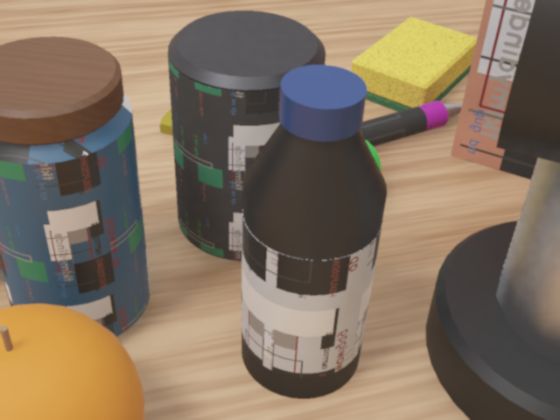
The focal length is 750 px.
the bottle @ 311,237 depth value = 26.9 centimeters
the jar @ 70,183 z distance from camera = 28.2 centimeters
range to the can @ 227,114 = 33.3 centimeters
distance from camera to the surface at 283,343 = 30.8 centimeters
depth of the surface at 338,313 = 29.8 centimeters
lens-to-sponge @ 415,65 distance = 51.0 centimeters
